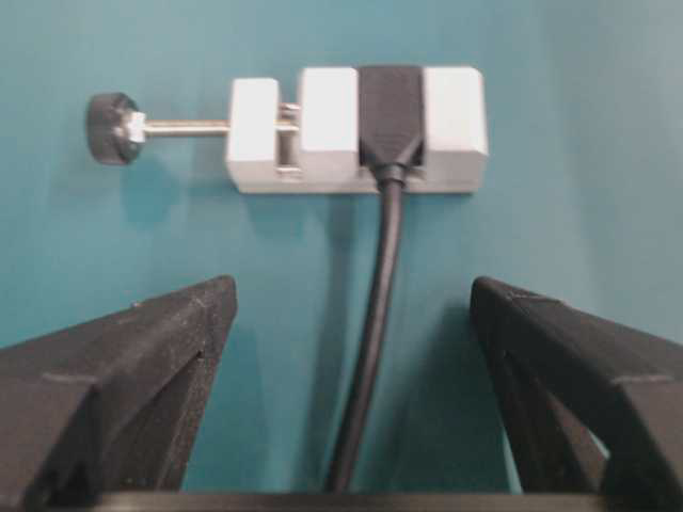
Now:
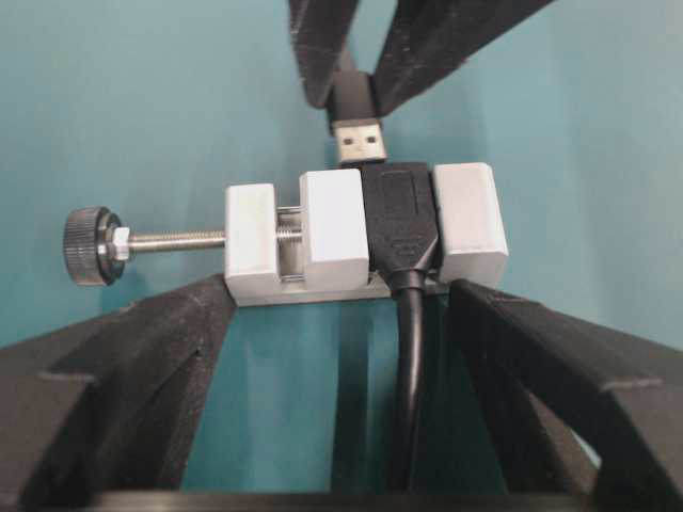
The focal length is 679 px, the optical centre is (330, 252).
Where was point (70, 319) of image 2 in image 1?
[91, 197]
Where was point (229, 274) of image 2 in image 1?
[232, 159]
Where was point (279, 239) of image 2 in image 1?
[279, 131]
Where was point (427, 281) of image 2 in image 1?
[412, 177]
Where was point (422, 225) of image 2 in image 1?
[407, 122]
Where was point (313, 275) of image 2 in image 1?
[306, 164]
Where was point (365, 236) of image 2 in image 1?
[355, 130]
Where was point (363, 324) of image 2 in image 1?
[352, 214]
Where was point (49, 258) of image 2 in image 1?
[73, 142]
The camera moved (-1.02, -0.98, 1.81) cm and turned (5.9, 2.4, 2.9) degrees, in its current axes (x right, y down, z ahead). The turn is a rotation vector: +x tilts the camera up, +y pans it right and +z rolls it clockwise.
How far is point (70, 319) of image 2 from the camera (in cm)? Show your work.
Match in image 1: (91, 197)
Lens distortion: small
Corrected for the turn = (91, 197) rotated by (-5.9, -2.4, -2.9) degrees = (58, 280)
Shift in y = 280 - 319 = -39 px
Pixels from centre = 280 - 252 = 28 px
Depth = (focal length * move down - pixels from centre * move ahead) / shift = (679 * (-0.98) - 28 * 1.81) / (-39) = (-665.42 - 50.68) / (-39) = -716.1 / (-39) = 18.4 cm
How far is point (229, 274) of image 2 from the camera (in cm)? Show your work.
Match in image 1: (232, 159)
Lens distortion: small
Corrected for the turn = (232, 159) rotated by (-5.9, -2.4, -2.9) degrees = (201, 235)
Shift in y = 235 - 274 = -39 px
Pixels from centre = 235 - 252 = -17 px
Depth = (focal length * move down - pixels from centre * move ahead) / shift = (679 * (-0.98) - (-17) * 1.81) / (-39) = (-665.42 - (-30.77)) / (-39) = -634.65 / (-39) = 16.3 cm
